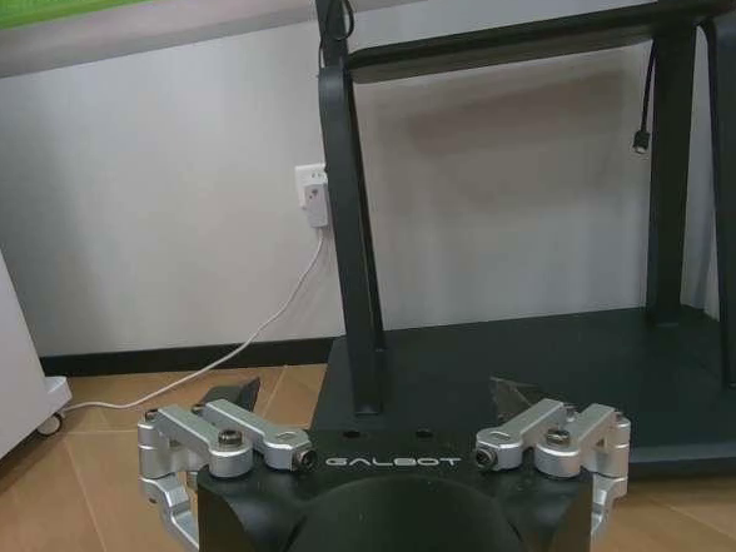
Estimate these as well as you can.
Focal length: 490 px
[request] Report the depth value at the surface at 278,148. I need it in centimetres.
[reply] 97.2 centimetres.
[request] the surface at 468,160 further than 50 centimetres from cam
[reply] Yes.
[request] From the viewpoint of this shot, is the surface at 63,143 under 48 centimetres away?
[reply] No.
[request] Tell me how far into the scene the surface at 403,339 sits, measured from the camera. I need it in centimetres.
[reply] 97.1 centimetres.
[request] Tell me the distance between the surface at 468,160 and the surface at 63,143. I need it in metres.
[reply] 0.842 metres.
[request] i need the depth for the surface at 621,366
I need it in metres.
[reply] 0.780 metres.
